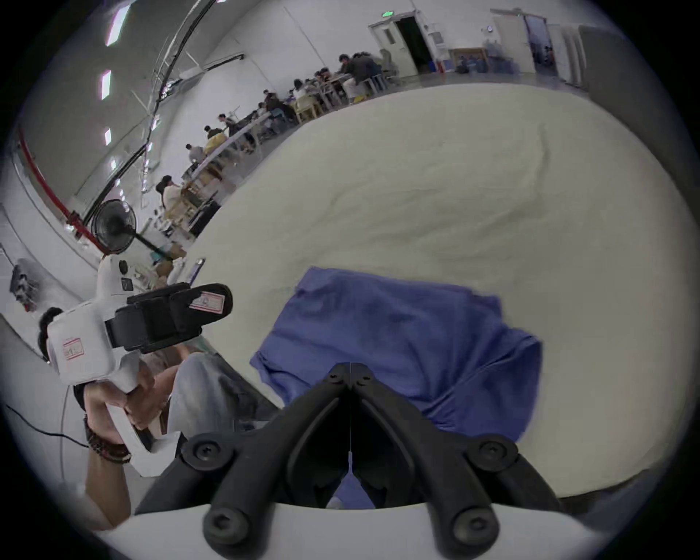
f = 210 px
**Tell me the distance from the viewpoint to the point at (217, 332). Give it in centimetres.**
35.8

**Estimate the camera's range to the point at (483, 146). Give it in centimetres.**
31.2

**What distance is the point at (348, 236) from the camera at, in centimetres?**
32.6

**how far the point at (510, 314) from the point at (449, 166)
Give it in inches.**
11.2

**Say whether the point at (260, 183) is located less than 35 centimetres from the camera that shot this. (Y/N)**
N

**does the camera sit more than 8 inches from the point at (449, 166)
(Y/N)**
Y

